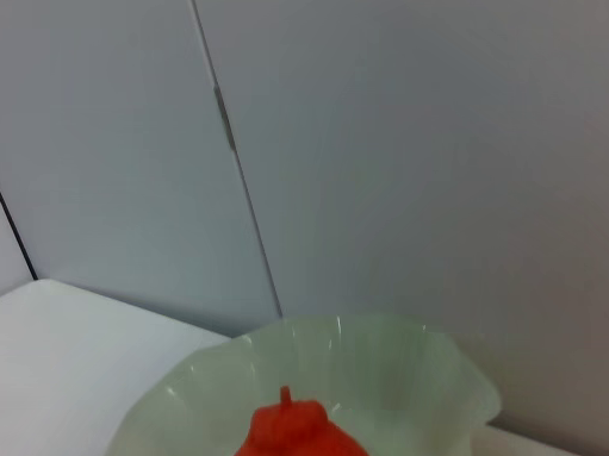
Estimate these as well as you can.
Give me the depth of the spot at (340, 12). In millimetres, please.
About 400 mm

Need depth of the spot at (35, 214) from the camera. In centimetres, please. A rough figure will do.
About 77 cm

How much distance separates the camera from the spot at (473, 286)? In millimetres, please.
About 423 mm

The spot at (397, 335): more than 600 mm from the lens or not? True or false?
False

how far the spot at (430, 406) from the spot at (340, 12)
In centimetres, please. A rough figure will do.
About 23 cm

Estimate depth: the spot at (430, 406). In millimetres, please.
About 421 mm

